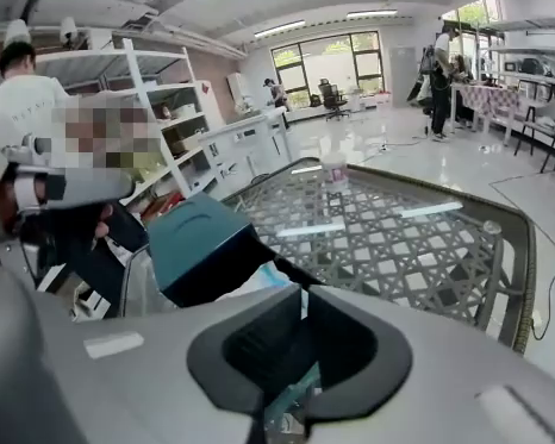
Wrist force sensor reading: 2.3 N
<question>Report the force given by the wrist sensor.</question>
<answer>2.3 N</answer>
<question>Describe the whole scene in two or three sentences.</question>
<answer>A wide-angle view shows a bright indoor workspace with a glossy white floor, white shelving and large windows. In the foreground, grey and black equipment sits in front of a dark teal box-like object and a glass-topped table with a lattice pattern. Several people are standing around the room, and part of the image on the left is pixelated.</answer>
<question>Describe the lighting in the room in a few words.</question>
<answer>Bright, with daylight and ceiling lights</answer>
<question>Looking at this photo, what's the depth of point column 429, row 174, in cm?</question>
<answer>126 cm.</answer>
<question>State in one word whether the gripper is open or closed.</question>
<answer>Unclear</answer>
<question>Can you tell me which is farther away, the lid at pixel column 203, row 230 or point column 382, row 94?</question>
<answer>Point column 382, row 94.</answer>
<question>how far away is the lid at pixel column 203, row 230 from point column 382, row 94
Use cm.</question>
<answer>596 cm.</answer>
